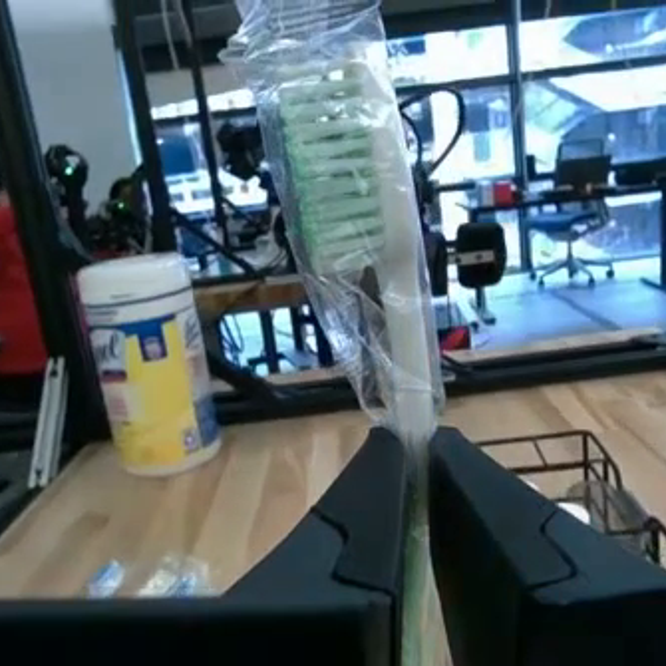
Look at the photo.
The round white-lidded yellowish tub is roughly 10.1 centimetres across.
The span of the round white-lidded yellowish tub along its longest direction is 21.2 centimetres.
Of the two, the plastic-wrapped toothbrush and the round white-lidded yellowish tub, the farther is the round white-lidded yellowish tub.
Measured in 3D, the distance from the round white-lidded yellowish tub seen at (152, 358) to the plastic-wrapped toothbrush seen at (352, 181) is 54.2 centimetres.
